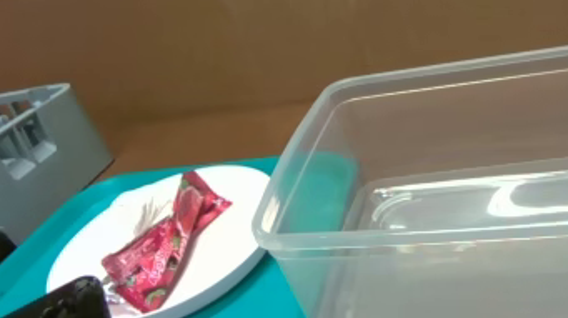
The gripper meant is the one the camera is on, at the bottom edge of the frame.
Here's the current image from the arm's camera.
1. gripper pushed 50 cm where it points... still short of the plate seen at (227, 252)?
no
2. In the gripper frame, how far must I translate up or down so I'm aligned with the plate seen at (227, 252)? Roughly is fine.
down: 20 cm
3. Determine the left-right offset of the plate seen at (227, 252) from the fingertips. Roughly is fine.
left: 11 cm
